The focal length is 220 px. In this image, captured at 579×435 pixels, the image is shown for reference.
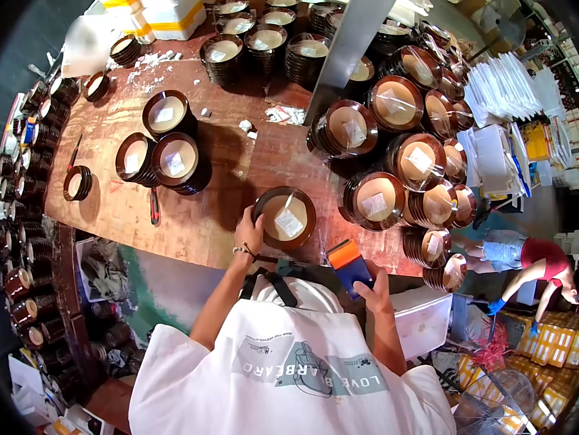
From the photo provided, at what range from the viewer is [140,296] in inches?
55.96

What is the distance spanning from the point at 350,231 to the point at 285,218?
0.324 meters

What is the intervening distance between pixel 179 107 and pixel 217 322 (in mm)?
663

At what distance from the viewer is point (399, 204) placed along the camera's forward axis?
1.881 ft

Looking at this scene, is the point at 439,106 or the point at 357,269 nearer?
the point at 357,269

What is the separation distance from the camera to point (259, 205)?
23.22 inches

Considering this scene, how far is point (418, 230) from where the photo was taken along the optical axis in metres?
0.711

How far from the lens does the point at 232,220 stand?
31.64 inches

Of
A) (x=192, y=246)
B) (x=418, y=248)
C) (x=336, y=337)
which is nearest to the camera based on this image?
(x=336, y=337)

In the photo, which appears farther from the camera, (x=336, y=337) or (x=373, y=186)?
(x=373, y=186)

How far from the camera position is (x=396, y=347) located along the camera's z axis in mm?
411

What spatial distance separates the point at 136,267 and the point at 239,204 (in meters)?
1.285

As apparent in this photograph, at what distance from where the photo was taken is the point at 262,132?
31.01 inches

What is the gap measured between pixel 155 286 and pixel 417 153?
6.037 ft

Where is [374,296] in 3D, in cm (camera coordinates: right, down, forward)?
(16.9, 15.9, 40.4)

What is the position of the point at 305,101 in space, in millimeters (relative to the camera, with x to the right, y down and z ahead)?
(61, -476, 821)

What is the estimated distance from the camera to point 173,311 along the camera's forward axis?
148.4 cm

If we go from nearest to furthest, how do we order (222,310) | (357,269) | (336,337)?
(336,337) → (357,269) → (222,310)

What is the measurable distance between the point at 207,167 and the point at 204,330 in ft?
1.814

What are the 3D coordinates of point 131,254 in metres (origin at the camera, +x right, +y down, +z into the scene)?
(-1.280, 0.292, 1.444)

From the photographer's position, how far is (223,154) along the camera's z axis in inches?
32.18

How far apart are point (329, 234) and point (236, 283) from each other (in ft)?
1.417

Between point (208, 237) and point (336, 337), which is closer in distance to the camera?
point (336, 337)
